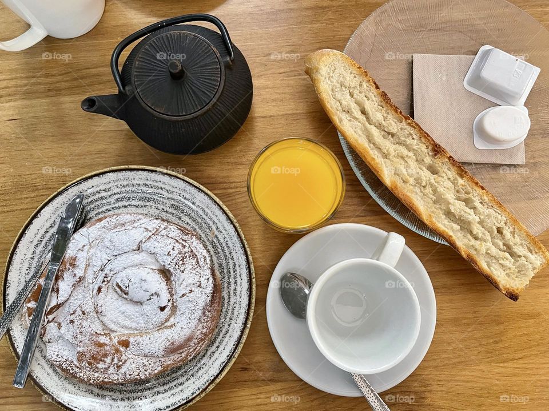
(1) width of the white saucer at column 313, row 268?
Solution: Roughly 15.8 cm.
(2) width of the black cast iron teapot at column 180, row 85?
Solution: Roughly 14.5 cm.
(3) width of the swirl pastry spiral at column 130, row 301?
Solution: Roughly 16.3 cm.
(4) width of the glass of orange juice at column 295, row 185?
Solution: Roughly 9.0 cm.
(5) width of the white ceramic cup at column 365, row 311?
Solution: Roughly 9.9 cm.
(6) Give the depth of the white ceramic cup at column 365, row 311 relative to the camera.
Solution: Its depth is about 51.2 cm.
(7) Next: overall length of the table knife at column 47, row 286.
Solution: around 17.4 cm
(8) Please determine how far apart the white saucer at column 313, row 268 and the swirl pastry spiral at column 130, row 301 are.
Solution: It comes to 17.0 cm.
